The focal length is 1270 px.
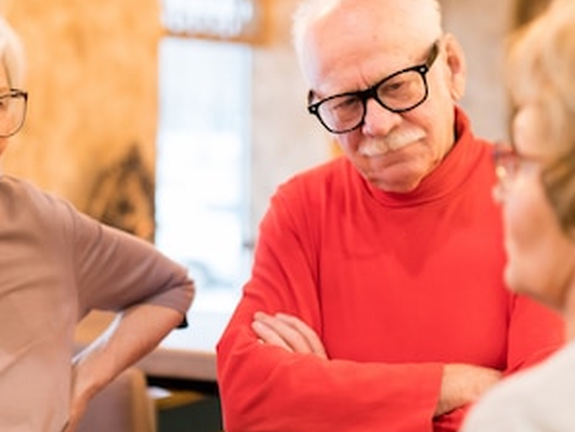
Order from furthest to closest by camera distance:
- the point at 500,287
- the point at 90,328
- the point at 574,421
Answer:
the point at 90,328 > the point at 500,287 > the point at 574,421

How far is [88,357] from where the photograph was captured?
7.24ft

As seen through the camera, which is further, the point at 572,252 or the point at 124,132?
the point at 124,132

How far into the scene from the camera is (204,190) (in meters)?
6.17

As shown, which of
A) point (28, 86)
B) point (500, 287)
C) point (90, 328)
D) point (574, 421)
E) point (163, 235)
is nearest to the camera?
point (574, 421)

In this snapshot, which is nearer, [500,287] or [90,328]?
[500,287]

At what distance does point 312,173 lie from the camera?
207 centimetres

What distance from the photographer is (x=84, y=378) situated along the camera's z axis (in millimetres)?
2164

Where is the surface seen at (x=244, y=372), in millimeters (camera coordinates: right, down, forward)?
(-65, 239, 1922)

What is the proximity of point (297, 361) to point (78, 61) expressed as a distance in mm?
2633

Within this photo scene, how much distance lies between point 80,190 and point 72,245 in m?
2.23

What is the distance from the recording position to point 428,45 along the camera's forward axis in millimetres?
1943

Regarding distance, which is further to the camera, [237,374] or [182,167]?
[182,167]

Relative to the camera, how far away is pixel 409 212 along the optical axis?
1940mm

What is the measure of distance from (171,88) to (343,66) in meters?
4.09

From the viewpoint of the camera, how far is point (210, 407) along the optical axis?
16.0 ft

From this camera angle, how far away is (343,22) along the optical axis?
76.0 inches

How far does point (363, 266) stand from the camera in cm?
193

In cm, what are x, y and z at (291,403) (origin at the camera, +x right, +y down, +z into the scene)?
(1, 28, 186)

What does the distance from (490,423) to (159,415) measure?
3.61 metres

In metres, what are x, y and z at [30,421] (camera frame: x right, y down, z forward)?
(-0.40, 0.32, 1.94)

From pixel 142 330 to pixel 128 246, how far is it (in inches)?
6.4

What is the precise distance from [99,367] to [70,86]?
224 cm
